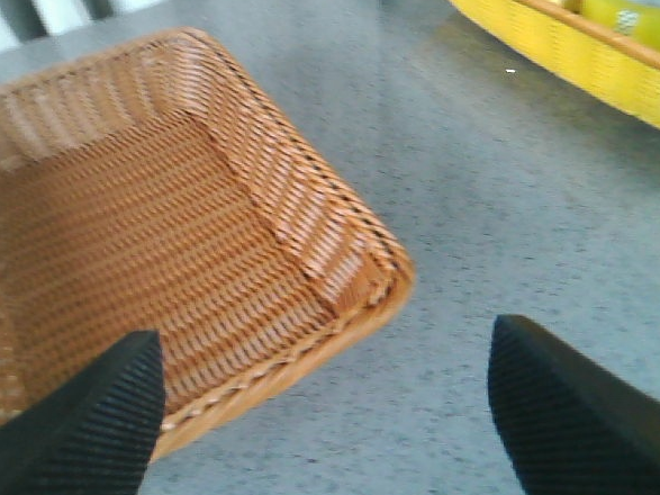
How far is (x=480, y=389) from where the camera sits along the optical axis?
0.979 feet

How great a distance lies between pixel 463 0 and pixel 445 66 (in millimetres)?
65

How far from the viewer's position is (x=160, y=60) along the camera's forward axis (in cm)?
44.7

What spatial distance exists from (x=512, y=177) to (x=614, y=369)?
150 millimetres

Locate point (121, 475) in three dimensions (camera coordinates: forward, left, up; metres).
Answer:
(0.089, 0.032, -0.035)

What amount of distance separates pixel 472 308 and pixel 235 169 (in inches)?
7.77

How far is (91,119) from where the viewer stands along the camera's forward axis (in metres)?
0.44

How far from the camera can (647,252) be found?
13.34 inches

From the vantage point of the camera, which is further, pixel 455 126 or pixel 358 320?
pixel 455 126

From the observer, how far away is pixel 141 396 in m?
0.10

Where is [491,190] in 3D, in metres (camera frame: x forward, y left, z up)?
(0.387, -0.114, 0.040)

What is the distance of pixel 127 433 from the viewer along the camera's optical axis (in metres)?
0.09

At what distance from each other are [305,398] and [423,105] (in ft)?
0.89

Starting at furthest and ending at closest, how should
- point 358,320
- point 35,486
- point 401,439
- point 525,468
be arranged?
point 401,439 → point 358,320 → point 525,468 → point 35,486

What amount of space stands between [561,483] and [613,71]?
0.38m

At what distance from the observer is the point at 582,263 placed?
0.34 metres

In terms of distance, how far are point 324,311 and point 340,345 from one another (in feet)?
0.24

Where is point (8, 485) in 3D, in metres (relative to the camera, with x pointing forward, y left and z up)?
(0.064, 0.036, -0.026)

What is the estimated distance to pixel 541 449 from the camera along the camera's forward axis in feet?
0.29

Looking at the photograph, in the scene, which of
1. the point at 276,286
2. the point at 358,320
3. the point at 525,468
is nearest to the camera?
the point at 525,468

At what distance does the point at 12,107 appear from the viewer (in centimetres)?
41.7

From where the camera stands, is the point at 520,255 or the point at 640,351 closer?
the point at 640,351

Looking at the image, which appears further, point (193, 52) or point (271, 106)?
point (193, 52)
